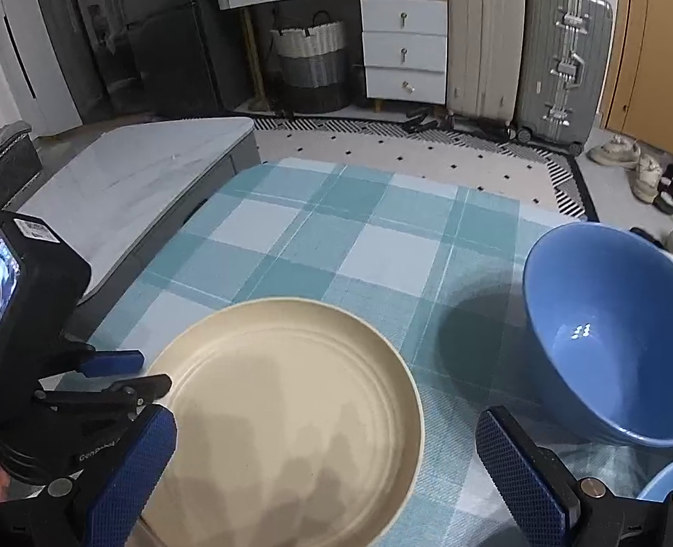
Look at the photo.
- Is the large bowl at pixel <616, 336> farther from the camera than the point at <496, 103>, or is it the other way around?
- The point at <496, 103>.
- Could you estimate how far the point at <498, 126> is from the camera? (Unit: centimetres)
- 137.3 cm.
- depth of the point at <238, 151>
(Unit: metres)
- 0.754 m.
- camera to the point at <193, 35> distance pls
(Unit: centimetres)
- 140.1 cm.
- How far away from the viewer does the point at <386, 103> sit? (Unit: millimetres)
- 1570 mm.
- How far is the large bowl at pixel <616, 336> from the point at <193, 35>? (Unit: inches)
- 74.3 in.
